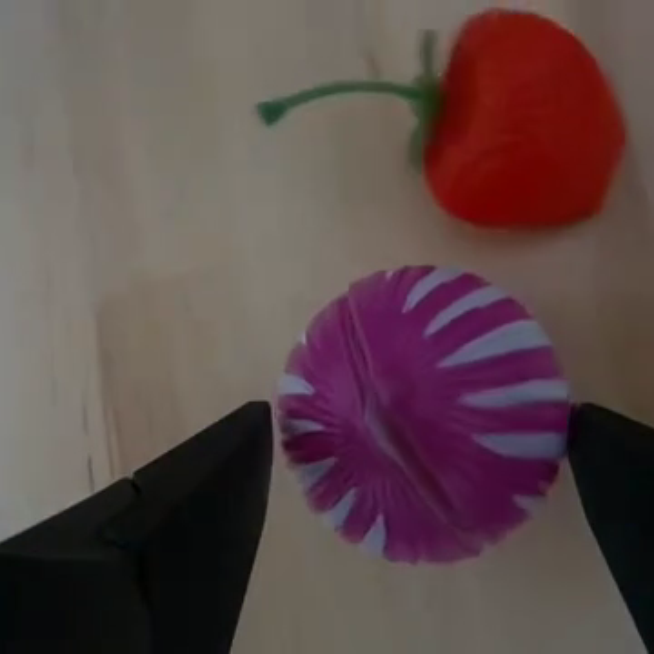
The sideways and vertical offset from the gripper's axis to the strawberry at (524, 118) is 1.7 cm right and 5.5 cm up.
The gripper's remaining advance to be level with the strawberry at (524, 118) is 1.2 cm.
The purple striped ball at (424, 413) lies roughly 1.2 cm from the fingertips.
